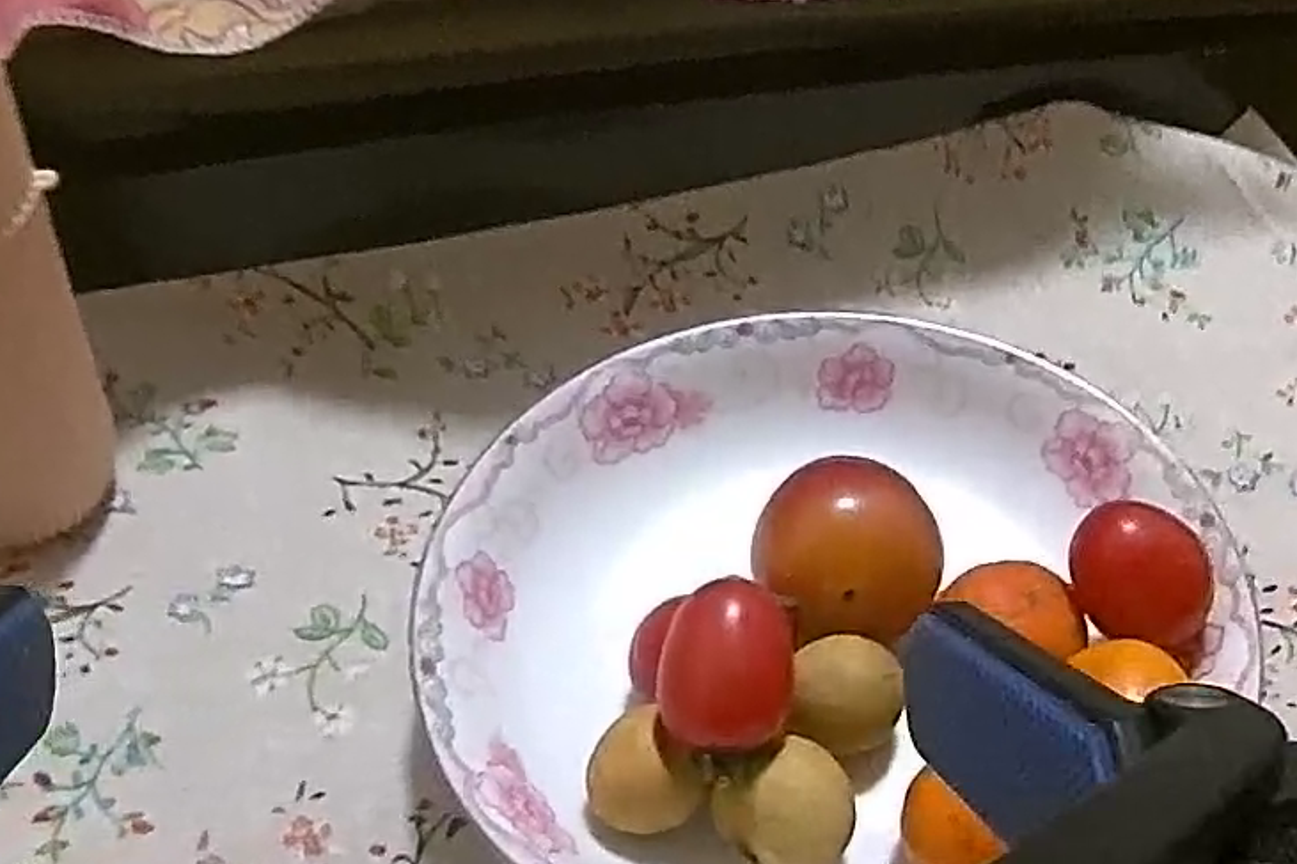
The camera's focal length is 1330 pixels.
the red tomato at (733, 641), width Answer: ~1.0 inches
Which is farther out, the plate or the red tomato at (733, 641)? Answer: the plate
